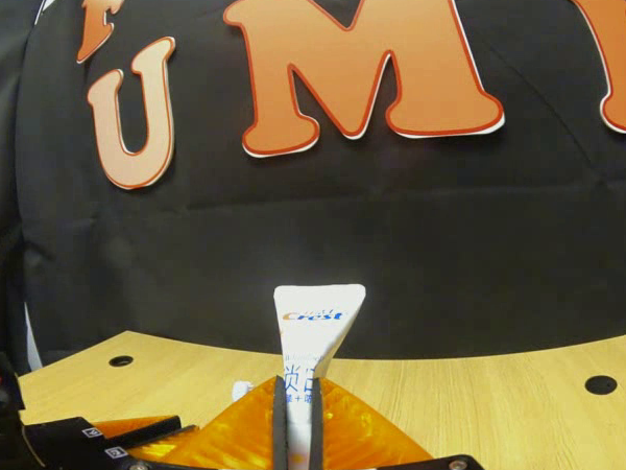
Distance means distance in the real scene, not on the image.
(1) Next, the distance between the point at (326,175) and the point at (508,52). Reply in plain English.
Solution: Around 30.4cm, point to point.
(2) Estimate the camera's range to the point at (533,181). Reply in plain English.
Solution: The depth is 33.8cm.
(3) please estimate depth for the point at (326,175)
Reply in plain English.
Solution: The point at (326,175) sits about 42.8cm away.
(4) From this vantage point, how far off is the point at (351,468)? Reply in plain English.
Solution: Roughly 7.2cm.
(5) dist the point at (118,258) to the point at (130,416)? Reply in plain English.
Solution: Roughly 38.5cm in a straight line.
